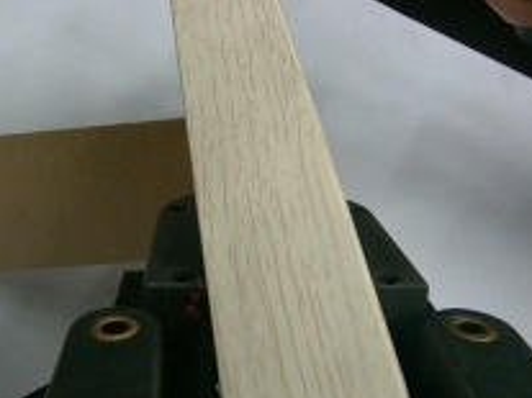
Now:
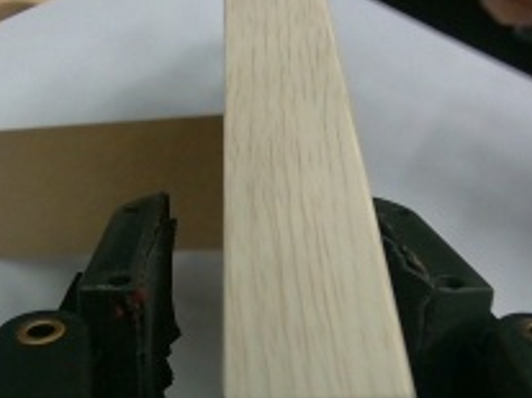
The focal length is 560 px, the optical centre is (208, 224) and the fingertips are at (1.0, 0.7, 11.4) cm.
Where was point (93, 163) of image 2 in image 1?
[35, 174]
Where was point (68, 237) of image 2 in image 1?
[12, 253]
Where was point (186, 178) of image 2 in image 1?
[138, 188]
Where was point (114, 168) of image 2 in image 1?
[58, 179]
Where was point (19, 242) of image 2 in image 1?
out of view
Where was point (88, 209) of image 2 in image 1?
[31, 223]
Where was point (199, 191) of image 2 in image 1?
[150, 200]
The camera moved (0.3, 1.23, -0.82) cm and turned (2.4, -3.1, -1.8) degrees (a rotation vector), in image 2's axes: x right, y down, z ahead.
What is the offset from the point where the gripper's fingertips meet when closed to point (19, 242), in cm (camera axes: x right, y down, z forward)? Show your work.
Match in image 1: out of view, so can't triangulate
Estimated depth: about 27.2 cm
Right of the camera = (x - centre x) * depth / focal length = (19 - 208) * 27.2 / 560 = -9.2 cm
Down from the camera = (y - centre y) * depth / focal length = (242 - 224) * 27.2 / 560 = 0.9 cm
Offset = (right, down, depth) - fingertips = (-9.2, 0.9, 27.2) - (1.0, 0.7, 11.4) = (-10.2, 0.2, 15.8) cm
Between the fingers? no
